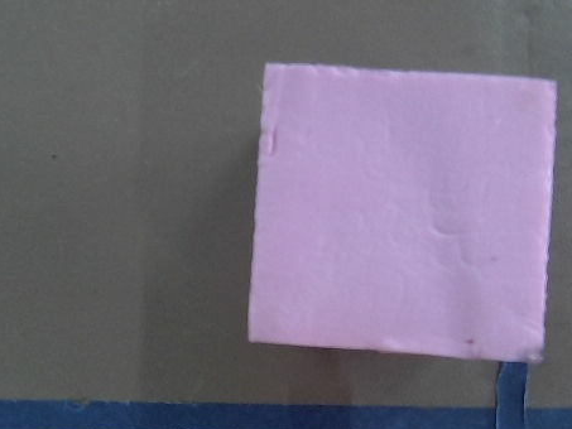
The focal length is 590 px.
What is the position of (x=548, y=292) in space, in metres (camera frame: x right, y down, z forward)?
(0.082, 0.024, 0.183)

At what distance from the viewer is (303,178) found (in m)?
0.124

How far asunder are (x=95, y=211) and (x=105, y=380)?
0.174ft

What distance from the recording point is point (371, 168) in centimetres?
12.4

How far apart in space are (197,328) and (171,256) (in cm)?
2.4

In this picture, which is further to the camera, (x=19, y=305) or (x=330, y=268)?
(x=19, y=305)

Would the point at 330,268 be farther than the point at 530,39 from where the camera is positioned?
No

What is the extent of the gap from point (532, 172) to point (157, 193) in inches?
4.32

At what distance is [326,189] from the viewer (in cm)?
12.4

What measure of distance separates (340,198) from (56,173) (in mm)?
104

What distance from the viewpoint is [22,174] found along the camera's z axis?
0.184m

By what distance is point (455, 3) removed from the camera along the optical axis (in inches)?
7.42

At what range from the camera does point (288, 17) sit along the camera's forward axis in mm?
188

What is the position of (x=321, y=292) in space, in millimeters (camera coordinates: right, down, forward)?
(7, 16, 122)

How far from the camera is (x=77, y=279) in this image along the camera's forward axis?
7.15 inches

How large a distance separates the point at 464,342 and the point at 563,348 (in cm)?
7.9

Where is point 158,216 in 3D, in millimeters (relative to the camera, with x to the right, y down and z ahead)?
(-40, 1, 183)

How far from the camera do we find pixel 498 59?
7.38 inches

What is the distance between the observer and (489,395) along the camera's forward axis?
0.591 feet

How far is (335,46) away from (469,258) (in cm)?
9.2
